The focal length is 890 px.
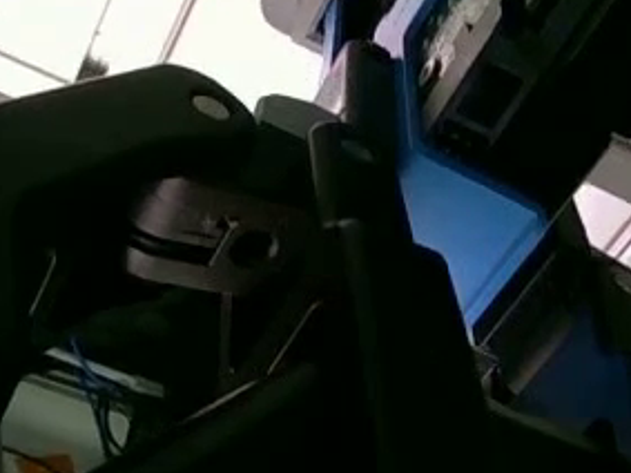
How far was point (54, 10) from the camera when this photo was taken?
28.8 centimetres

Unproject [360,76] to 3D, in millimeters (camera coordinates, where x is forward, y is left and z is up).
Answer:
(136, -7, 25)

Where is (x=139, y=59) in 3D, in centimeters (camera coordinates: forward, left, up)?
(29.6, 5.8, 5.9)

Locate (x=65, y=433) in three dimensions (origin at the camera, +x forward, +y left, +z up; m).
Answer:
(1.397, 0.382, -0.302)

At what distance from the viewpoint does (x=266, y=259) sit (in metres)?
0.112

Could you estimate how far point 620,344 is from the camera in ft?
0.346

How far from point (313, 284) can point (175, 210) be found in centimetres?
2.1

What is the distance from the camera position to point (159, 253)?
0.107 m

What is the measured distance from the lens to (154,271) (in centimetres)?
10.7

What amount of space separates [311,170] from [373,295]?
3.4cm

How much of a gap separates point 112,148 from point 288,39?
0.201 meters

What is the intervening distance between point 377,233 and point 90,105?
35mm

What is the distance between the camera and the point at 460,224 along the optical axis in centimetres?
12.5

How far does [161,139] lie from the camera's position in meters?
0.100

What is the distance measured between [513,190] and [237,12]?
182 millimetres

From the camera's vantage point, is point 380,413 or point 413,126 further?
point 413,126

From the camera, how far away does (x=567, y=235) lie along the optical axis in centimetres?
12.8

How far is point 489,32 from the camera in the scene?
0.371ft
